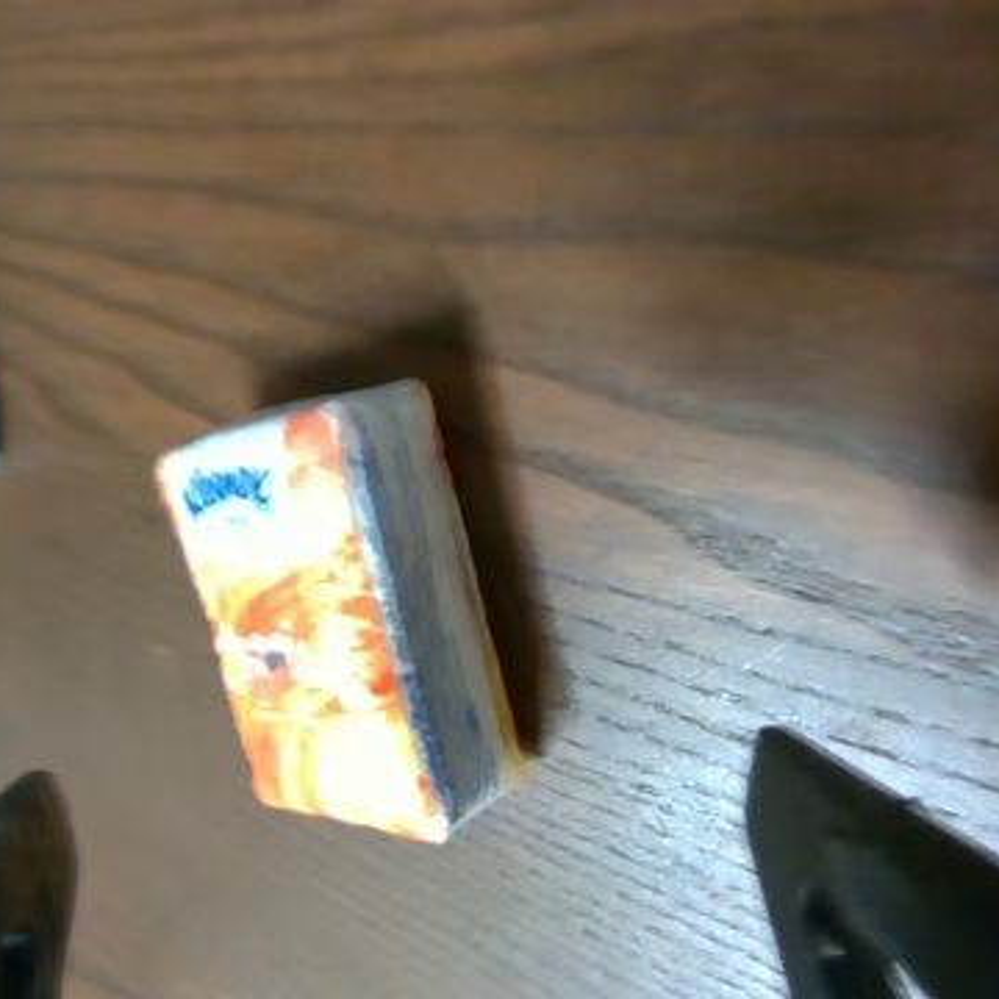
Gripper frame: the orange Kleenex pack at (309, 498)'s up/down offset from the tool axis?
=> Up 1.1 cm.
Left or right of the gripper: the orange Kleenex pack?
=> Left.
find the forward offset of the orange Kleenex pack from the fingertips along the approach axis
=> 5.8 cm.
